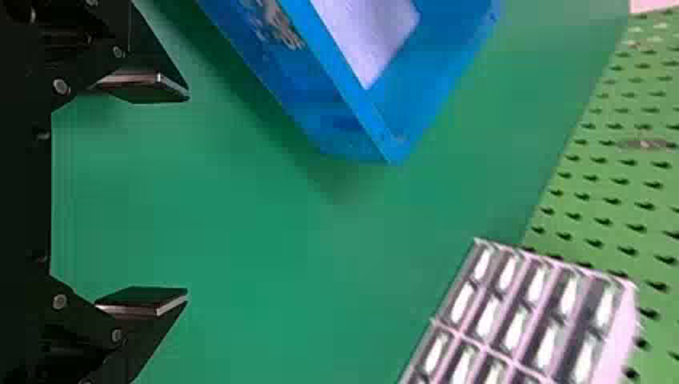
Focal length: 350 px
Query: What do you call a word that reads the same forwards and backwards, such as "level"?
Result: A palindrome
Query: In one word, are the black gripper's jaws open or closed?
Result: Open
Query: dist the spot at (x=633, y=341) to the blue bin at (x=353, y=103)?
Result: approx. 579 mm
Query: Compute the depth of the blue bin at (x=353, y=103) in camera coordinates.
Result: approx. 258 mm
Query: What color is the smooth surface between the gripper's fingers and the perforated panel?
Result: Green
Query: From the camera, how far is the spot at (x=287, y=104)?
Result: approx. 318 mm
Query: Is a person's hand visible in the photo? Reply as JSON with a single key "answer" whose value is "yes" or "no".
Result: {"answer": "no"}
